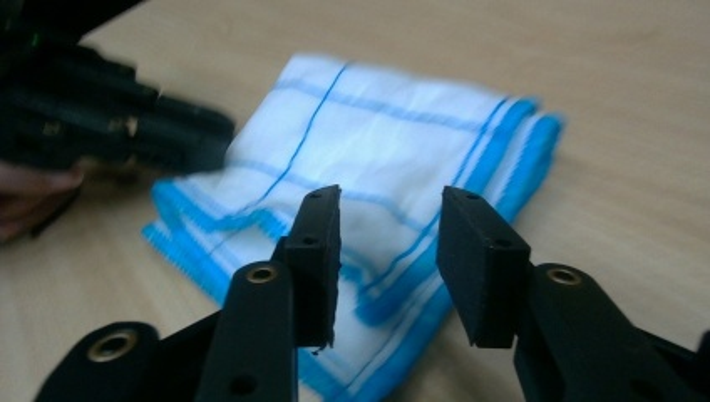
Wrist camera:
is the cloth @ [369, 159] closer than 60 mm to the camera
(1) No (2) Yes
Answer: (1) No
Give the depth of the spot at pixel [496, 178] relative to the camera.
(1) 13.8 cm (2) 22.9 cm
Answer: (1) 13.8 cm
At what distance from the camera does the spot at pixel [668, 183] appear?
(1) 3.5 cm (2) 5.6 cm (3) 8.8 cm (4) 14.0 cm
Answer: (4) 14.0 cm
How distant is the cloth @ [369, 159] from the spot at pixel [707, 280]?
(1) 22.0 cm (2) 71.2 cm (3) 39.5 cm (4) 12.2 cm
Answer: (4) 12.2 cm
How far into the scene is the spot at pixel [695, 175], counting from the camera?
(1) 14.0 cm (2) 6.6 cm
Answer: (1) 14.0 cm
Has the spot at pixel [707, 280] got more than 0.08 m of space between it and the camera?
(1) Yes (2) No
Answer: (1) Yes
